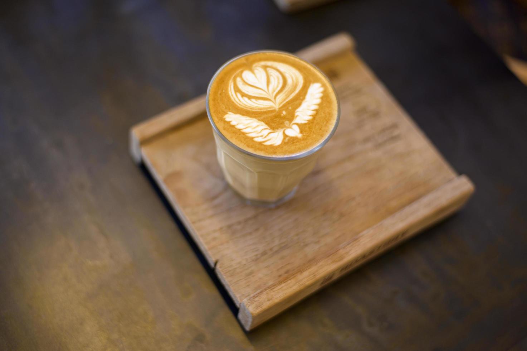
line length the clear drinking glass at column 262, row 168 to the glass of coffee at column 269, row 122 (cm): 3
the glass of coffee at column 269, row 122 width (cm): 8
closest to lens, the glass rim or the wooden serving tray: glass rim
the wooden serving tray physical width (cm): 17
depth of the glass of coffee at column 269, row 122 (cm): 47
